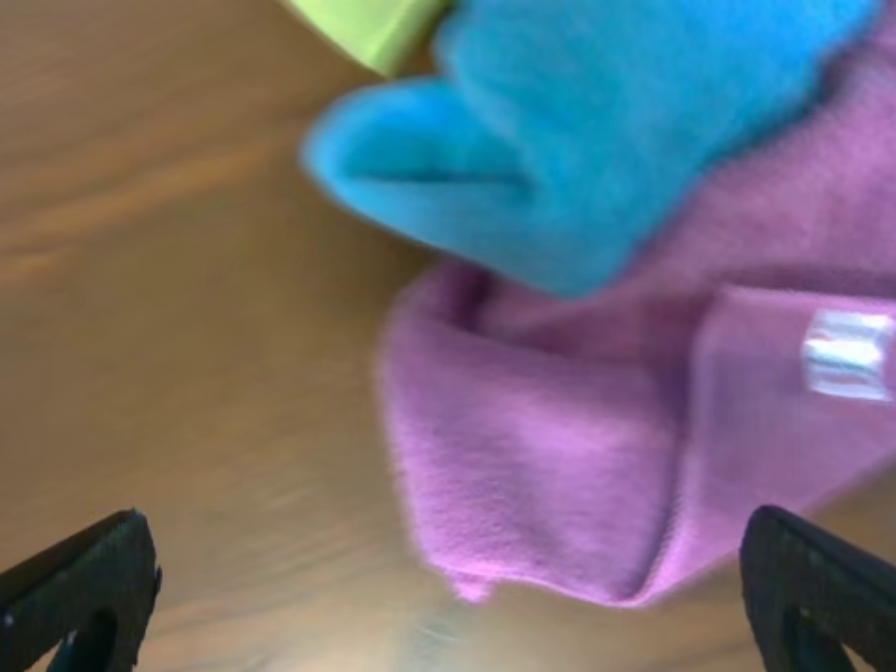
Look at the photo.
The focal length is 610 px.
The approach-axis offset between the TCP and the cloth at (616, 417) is 11.0 cm.
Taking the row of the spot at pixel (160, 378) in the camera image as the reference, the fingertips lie below it.
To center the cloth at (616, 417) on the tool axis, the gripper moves 6.2 cm to the right and 4.4 cm down.
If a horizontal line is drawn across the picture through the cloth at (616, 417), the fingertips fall below it.
